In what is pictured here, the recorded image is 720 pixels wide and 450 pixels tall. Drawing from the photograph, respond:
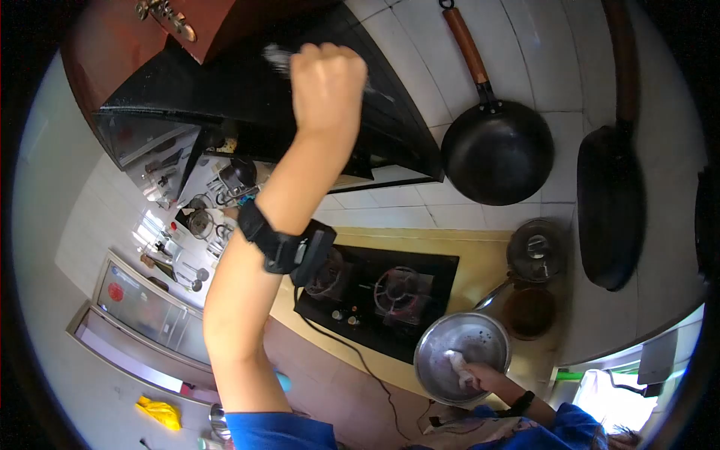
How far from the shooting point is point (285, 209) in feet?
0.58

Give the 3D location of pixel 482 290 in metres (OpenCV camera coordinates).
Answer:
(0.406, 0.219, 0.694)

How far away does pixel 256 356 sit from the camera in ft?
0.57

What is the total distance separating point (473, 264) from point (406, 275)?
254 millimetres

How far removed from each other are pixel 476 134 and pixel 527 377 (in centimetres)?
67.1

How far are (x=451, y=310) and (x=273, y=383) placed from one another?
0.65 meters

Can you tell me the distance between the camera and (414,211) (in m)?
0.88

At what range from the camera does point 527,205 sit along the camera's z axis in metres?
0.58

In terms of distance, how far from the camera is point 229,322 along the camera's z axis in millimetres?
158

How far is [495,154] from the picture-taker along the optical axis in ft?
1.31

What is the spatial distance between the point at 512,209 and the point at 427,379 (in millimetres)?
602

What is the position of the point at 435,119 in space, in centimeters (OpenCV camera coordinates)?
(16.8, -25.1, 48.4)

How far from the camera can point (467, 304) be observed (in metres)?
0.68

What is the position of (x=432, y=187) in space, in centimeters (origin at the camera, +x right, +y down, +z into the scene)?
(24.2, -13.5, 78.7)

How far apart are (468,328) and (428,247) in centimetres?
36.5

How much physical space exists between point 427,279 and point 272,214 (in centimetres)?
72.0

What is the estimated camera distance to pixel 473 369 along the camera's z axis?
470 millimetres

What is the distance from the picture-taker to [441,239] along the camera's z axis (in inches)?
33.74
